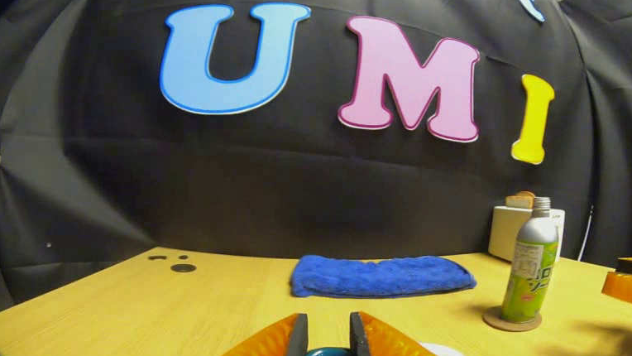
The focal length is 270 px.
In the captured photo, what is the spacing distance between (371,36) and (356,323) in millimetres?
614

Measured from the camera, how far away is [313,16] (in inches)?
19.80

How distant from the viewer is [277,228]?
1.913 ft

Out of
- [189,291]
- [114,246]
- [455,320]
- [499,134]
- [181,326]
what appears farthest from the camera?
[499,134]

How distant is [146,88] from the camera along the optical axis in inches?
18.58

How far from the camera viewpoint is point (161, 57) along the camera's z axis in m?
0.462

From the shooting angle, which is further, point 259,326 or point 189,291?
point 189,291

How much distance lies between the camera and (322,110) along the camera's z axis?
0.544 m

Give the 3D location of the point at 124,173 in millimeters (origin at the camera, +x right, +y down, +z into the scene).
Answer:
(-451, -22, 507)

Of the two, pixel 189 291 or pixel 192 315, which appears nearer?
pixel 192 315

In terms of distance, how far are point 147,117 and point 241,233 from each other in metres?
0.371

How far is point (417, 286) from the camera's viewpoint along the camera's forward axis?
1.295 feet

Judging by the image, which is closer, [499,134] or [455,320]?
[455,320]

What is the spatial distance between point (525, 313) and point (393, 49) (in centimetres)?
62.1

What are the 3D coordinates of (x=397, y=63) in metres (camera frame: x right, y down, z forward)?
(0.180, -0.299, 0.531)

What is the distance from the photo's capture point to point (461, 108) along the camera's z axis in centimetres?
56.0

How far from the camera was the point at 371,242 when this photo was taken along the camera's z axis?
609 mm

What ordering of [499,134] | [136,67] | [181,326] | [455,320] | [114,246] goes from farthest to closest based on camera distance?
[499,134] > [114,246] > [136,67] > [455,320] > [181,326]

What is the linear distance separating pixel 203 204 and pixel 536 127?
3.094 feet

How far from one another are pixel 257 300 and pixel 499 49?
3.017ft

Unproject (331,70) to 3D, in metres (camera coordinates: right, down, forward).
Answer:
(0.031, -0.263, 0.529)

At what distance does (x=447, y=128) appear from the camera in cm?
57.0

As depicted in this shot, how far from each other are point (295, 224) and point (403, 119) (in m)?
0.362
